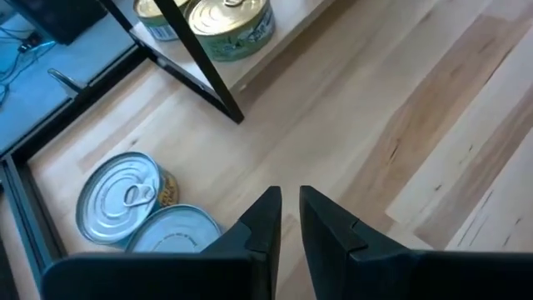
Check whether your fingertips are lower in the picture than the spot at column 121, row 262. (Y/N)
N.

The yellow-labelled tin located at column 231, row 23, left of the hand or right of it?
Pretty sure it's left.

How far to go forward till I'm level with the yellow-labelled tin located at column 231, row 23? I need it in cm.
Estimated 17 cm.

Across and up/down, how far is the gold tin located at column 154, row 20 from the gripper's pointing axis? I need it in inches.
To line the gripper up with the gold tin located at column 154, row 20 in its own frame, it should move 5 in to the left and 4 in up.

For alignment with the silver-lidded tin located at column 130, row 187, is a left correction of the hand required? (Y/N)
Y.

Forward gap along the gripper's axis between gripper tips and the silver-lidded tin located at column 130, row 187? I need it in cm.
12 cm ahead.

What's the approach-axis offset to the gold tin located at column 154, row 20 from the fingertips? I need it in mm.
Around 231 mm forward.

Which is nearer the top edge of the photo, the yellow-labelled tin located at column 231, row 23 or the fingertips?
The yellow-labelled tin located at column 231, row 23 is closer to the top edge than the fingertips.

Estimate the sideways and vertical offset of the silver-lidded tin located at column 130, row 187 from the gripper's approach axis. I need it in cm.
Go 13 cm to the left and 6 cm down.

